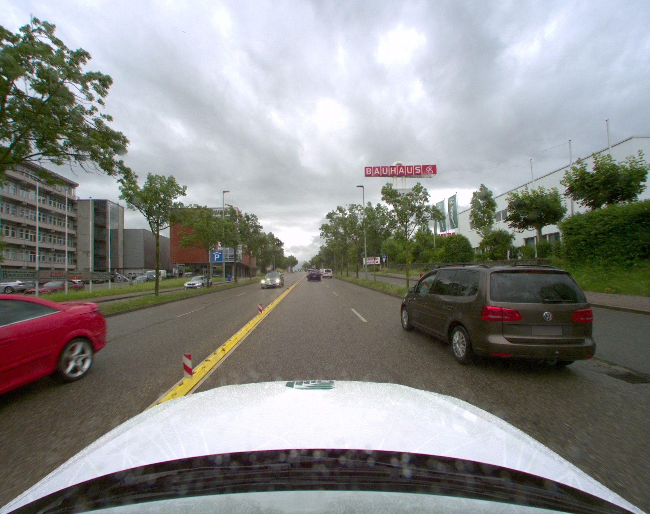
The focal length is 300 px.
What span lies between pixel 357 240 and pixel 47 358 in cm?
4342

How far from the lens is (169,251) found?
233ft

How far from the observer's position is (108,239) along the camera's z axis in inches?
972

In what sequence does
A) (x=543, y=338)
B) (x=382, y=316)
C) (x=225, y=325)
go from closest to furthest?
(x=543, y=338) → (x=225, y=325) → (x=382, y=316)

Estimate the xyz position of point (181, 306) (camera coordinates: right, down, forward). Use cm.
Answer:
(-703, 238, 1395)

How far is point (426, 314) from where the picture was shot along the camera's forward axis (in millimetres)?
6143

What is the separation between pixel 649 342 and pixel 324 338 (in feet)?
20.7

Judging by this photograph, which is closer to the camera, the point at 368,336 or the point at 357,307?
the point at 368,336

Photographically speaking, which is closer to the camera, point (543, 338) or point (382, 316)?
point (543, 338)

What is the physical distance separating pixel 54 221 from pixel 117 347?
85.7 meters

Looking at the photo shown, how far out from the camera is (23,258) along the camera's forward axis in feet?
186

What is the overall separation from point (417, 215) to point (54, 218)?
8387cm

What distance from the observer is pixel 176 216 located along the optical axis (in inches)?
763

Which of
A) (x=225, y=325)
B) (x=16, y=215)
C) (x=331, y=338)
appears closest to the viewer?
(x=331, y=338)

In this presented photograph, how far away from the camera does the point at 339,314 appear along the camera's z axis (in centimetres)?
1008

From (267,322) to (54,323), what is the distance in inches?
208

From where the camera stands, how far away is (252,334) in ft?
23.0

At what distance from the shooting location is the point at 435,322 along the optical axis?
19.6ft

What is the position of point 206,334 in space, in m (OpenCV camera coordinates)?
(-2.87, 1.86, 6.93)

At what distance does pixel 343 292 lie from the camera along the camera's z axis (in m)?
20.2

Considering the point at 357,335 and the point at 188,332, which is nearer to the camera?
the point at 357,335

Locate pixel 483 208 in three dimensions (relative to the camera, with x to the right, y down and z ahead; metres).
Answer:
(15.28, -4.61, 30.30)

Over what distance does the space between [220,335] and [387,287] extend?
1574 centimetres
